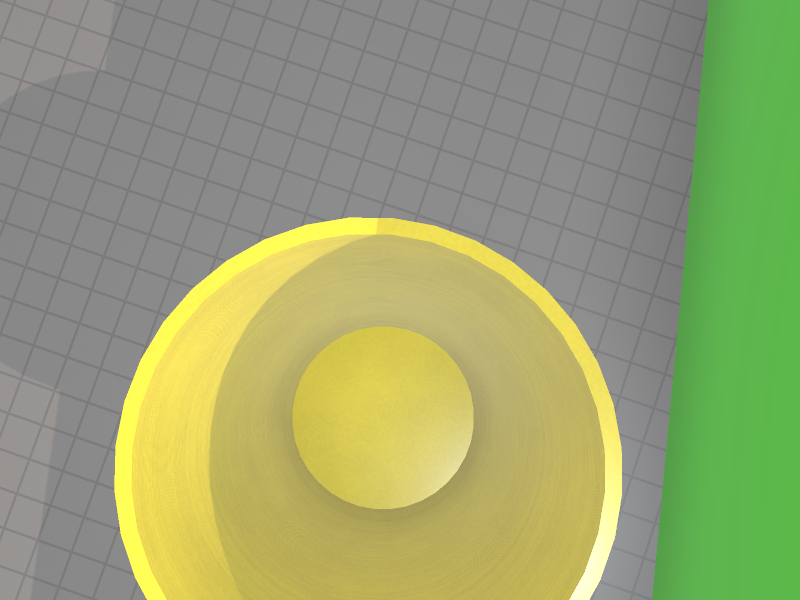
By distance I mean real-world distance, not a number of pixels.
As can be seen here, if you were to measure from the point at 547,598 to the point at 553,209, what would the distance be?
0.141 m

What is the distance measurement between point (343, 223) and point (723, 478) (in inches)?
5.05

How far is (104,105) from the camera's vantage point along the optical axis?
26.1 cm

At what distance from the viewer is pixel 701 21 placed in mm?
262

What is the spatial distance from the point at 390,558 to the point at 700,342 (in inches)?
4.28

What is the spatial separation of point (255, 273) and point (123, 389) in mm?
127

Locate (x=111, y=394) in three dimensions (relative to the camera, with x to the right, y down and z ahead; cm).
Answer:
(-9.2, 3.0, 25.6)

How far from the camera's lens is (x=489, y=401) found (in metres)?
0.227

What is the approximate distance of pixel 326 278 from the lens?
17.5 centimetres

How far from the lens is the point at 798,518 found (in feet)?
0.552

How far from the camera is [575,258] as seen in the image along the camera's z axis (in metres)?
0.258

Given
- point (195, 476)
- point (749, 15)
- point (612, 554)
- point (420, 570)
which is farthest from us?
point (612, 554)

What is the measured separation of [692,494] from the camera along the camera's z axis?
0.748 feet

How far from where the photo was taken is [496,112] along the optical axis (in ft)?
0.856

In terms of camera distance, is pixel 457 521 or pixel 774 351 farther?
pixel 457 521

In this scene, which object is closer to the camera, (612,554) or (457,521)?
(457,521)

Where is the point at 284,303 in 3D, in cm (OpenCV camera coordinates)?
(-2.6, 0.1, 17.9)
